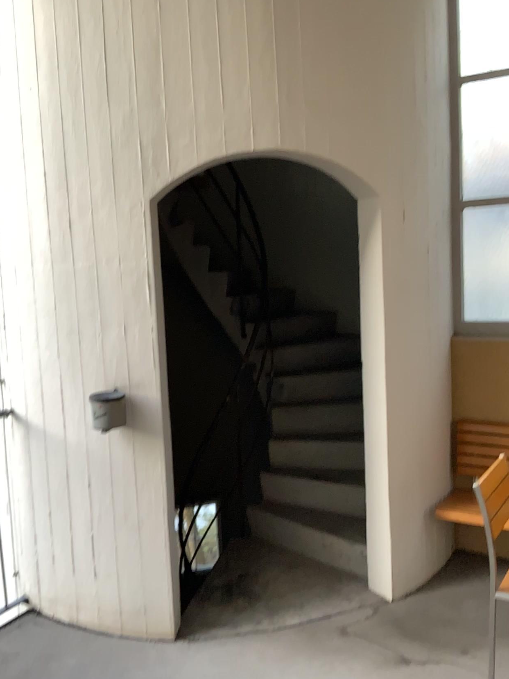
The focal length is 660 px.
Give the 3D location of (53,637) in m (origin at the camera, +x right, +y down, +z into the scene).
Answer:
(-0.93, 1.38, 3.06)

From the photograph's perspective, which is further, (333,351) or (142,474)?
(333,351)

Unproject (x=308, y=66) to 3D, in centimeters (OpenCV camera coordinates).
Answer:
(24, -120, 286)

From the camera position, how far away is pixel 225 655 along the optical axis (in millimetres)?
2852

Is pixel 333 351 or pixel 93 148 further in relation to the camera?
pixel 333 351

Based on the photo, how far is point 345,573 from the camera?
141 inches

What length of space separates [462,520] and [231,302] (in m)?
2.14

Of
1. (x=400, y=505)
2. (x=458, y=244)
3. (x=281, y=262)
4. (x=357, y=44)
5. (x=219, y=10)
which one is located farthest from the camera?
(x=281, y=262)

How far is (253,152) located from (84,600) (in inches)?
87.7

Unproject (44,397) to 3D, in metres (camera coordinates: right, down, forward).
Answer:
(-1.00, 0.28, 3.13)

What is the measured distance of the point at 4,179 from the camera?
3.14m

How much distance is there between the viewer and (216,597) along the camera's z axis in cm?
337

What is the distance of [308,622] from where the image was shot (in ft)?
10.2

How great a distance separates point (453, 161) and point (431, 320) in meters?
0.95

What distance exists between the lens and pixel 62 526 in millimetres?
3161

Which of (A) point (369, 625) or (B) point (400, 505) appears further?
(B) point (400, 505)

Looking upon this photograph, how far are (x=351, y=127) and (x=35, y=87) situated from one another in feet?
4.70

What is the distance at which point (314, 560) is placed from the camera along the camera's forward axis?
12.3ft

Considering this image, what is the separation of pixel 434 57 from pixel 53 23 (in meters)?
2.02

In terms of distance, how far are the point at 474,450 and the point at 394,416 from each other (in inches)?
31.2

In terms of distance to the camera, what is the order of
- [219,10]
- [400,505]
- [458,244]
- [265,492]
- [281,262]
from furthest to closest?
[281,262]
[265,492]
[458,244]
[400,505]
[219,10]

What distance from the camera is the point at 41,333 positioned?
308 cm

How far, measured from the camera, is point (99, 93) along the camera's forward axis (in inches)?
111
